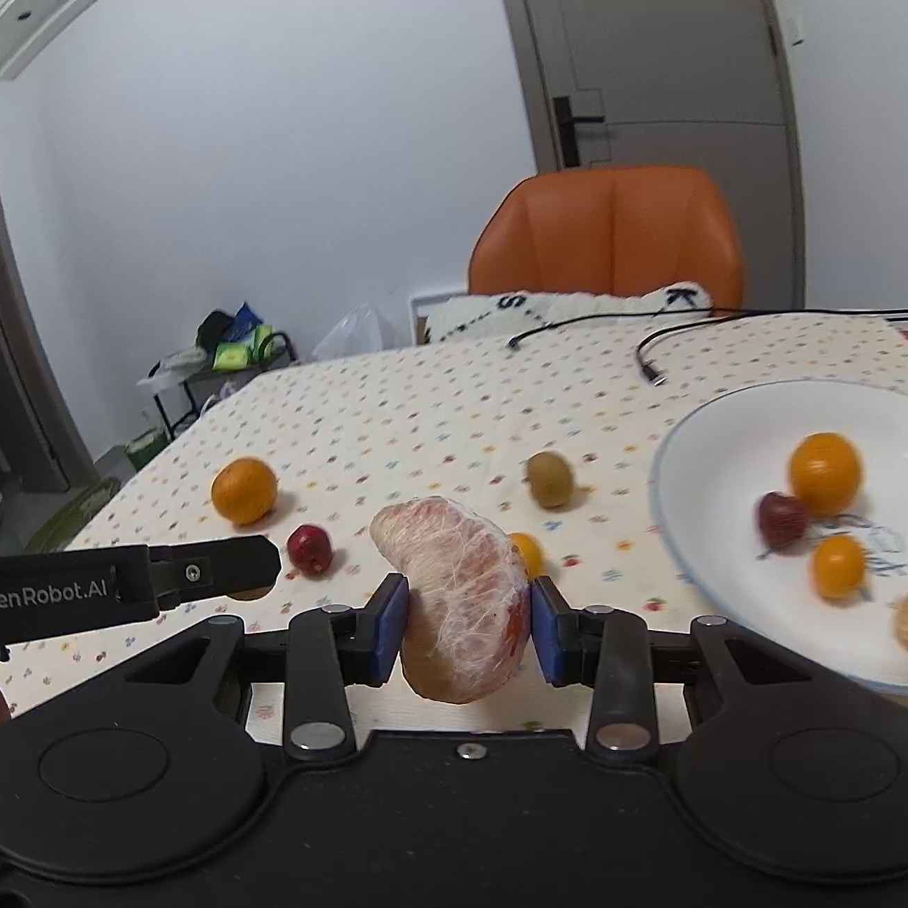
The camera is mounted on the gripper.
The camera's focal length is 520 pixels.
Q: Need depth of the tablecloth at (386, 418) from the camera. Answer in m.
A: about 0.401 metres
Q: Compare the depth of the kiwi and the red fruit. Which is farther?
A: the kiwi
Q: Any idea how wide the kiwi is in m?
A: about 0.025 metres
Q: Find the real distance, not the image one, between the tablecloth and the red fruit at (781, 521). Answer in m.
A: about 0.294 metres
